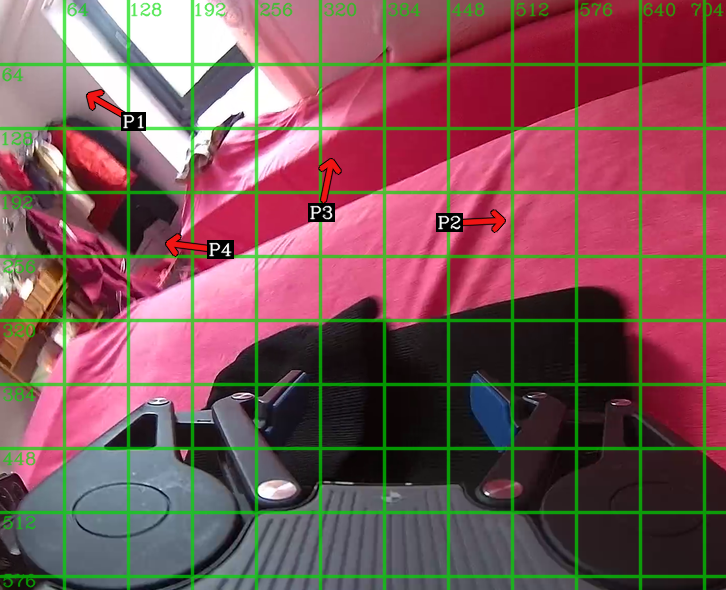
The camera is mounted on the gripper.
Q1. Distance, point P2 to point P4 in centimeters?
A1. 229.3 centimeters

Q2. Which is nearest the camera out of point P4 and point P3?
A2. Point P3

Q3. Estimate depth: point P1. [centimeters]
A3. 152.0 centimeters

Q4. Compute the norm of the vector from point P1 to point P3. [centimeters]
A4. 181.1 centimeters

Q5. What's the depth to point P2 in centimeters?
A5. 27.8 centimeters

